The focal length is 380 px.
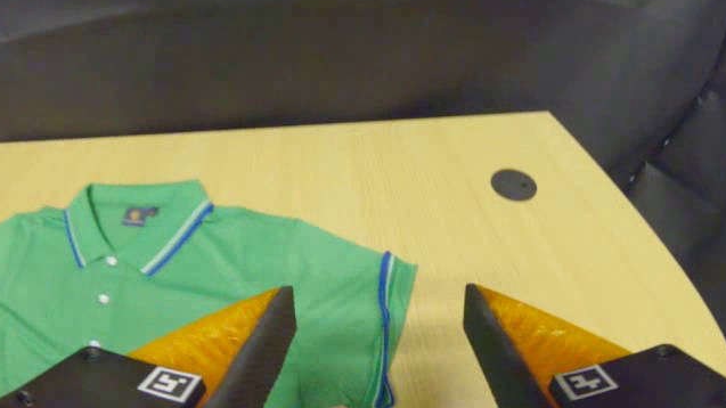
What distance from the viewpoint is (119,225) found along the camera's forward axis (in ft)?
1.070

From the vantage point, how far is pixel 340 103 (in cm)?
47.3

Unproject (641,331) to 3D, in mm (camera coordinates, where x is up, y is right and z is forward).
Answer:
(-150, 245, 242)

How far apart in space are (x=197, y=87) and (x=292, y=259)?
28.6 cm

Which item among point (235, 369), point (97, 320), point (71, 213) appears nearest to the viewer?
point (235, 369)

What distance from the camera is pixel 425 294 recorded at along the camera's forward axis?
303 millimetres

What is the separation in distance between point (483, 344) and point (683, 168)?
2.511 feet

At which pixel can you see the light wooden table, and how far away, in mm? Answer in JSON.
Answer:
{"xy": [442, 195], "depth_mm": 389}

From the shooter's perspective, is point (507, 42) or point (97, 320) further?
point (507, 42)

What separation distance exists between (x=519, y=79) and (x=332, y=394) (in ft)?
1.636

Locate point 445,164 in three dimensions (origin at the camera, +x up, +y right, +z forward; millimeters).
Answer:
(52, 98, 426)

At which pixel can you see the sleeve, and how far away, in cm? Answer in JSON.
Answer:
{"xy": [363, 320], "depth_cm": 28.2}

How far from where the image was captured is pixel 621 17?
0.373 m

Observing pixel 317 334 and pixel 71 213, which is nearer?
pixel 317 334

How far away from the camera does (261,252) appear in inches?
12.92

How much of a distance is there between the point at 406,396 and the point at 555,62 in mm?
510

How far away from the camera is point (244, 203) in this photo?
1.240 feet

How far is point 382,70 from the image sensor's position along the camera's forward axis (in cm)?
43.7

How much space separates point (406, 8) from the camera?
0.366 metres

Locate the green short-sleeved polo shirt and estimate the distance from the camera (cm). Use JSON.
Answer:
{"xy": [180, 286], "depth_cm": 28.6}
